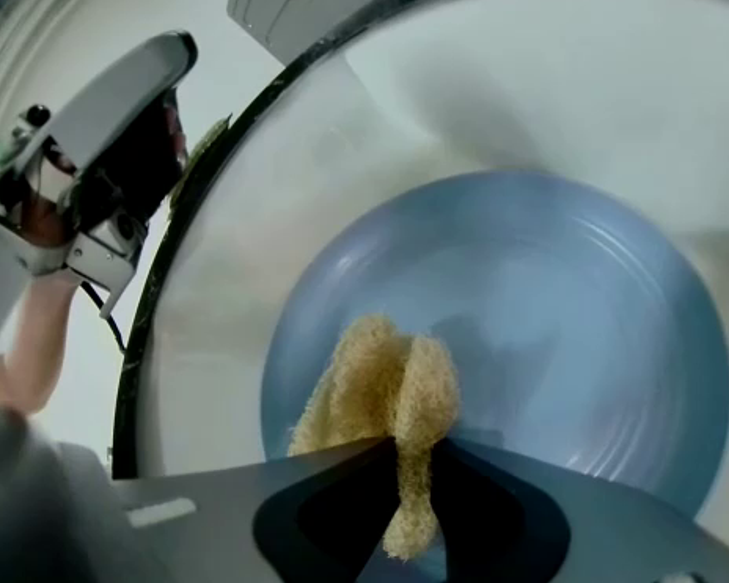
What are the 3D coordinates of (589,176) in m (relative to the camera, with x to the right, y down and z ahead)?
(0.128, -0.075, 0.097)

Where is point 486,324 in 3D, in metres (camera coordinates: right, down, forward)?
(0.074, 0.019, 0.132)

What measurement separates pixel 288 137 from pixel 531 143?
0.636ft

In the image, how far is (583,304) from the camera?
0.331ft

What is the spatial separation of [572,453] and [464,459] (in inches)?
3.64

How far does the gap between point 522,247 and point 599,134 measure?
0.266ft

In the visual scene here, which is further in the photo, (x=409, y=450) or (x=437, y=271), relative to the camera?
(x=437, y=271)

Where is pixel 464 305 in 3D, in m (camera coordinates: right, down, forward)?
(0.063, 0.008, 0.143)

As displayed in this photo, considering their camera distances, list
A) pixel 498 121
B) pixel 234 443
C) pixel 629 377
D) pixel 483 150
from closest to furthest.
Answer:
pixel 629 377 → pixel 498 121 → pixel 483 150 → pixel 234 443

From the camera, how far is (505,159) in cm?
14.5

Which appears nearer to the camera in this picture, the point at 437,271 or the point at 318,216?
the point at 437,271

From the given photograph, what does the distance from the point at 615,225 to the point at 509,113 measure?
0.310 ft

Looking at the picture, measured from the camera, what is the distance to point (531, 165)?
0.13 metres

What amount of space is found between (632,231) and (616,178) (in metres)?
0.03

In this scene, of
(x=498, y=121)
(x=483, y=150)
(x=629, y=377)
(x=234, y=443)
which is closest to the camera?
(x=629, y=377)

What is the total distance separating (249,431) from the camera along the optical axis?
0.19 meters

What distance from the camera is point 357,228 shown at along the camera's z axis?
0.598 ft

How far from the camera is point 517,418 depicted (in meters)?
0.11

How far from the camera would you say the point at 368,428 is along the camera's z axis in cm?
9.8

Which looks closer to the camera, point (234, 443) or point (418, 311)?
point (418, 311)

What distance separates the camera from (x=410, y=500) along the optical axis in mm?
84

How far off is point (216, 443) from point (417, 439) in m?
0.23

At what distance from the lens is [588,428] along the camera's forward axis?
0.08m
